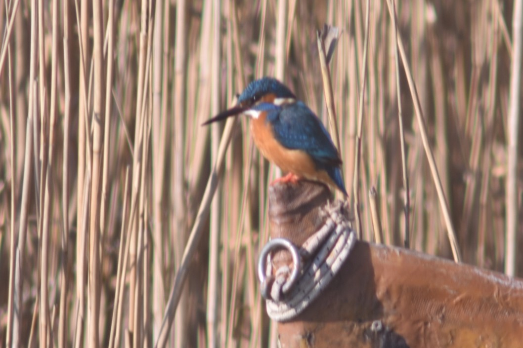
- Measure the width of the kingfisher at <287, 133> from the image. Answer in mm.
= 62
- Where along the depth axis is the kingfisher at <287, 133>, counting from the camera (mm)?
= 1021
